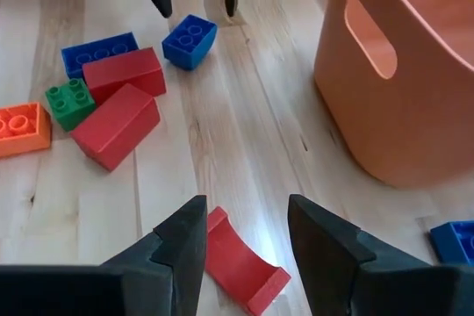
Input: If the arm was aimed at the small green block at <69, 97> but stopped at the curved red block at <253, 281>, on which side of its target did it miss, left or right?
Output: right
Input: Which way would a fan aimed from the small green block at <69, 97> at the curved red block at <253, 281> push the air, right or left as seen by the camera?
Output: right
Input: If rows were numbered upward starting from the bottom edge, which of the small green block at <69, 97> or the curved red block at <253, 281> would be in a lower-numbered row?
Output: the curved red block
